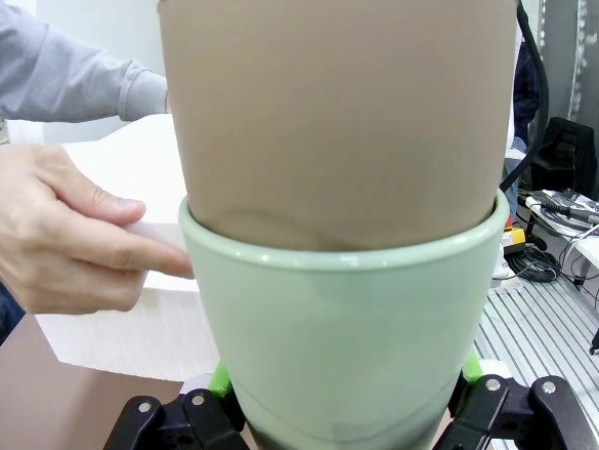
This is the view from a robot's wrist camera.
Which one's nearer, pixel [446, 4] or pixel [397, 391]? pixel [446, 4]
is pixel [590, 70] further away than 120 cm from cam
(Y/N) Y
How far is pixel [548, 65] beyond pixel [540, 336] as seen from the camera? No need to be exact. 216 cm
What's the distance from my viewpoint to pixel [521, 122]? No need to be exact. 179 cm
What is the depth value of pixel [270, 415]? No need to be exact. 8 cm
